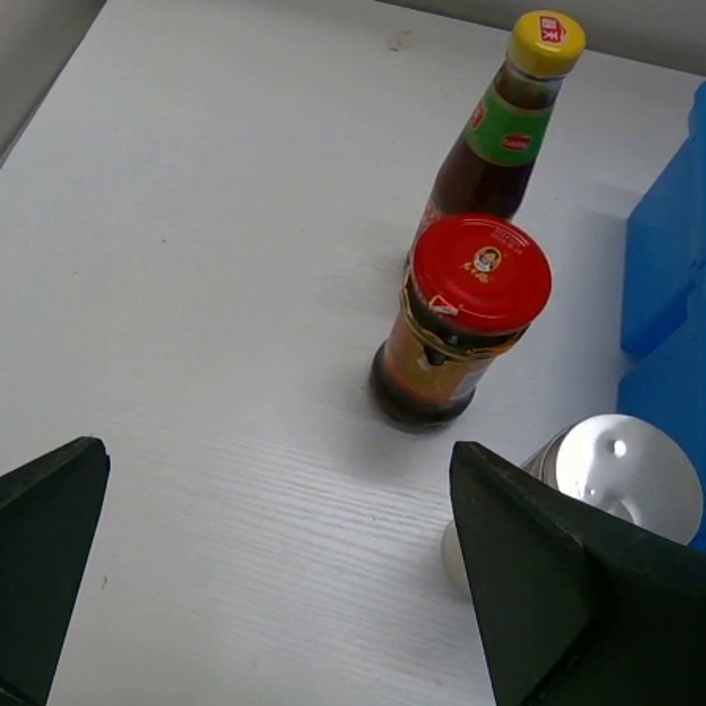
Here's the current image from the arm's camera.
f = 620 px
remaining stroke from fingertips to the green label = 8.5 inches.
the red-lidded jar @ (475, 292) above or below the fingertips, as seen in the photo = Above.
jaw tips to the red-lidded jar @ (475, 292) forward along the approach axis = 5.0 inches.
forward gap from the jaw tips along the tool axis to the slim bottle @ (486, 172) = 8.5 inches.
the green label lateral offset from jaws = Right by 4.3 inches.
